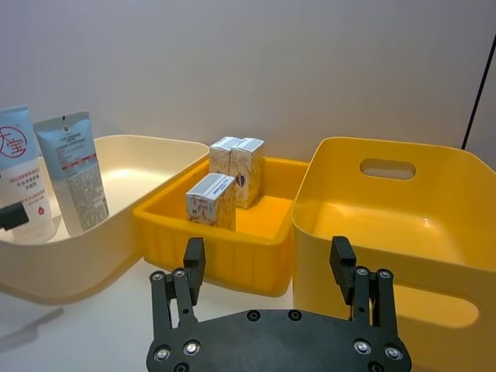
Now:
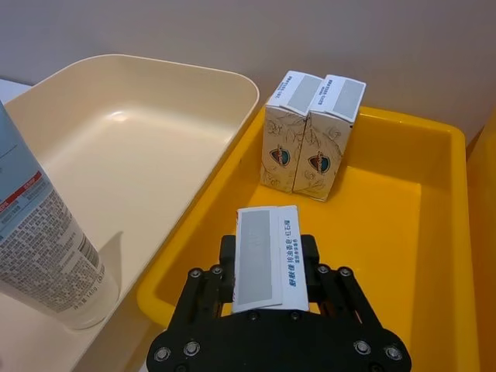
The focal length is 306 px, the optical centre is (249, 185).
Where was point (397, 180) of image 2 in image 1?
[292, 200]
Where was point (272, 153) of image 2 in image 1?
hidden
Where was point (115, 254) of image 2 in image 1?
hidden
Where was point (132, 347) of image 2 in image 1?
[123, 251]
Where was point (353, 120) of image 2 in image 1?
[251, 151]
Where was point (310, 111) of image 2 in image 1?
[231, 148]
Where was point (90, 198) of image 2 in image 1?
hidden
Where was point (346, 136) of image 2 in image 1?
[250, 160]
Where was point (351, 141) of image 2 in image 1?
[263, 177]
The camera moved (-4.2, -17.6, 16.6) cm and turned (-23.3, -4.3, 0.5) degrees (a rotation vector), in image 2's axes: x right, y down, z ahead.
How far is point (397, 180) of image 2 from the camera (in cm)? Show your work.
In image 1: (292, 200)
Lens distortion: small
Corrected for the turn = (292, 200) rotated by (23.3, 4.3, -0.5) degrees = (319, 69)
Parallax in y = 69 - 180 = -111 px
Pixels from centre = 69 - 185 = -116 px
Depth = (focal length × move down - pixels from centre × move ahead) / parallax = (306 × (-17.6) - (-116) × 16.6) / (-111) = (-5385.6 - (-1925.6)) / (-111) = -3460 / (-111) = 31.2 cm
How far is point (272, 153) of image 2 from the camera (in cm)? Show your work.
In image 1: hidden, so can't triangulate
Estimated depth ≈ 27.8 cm
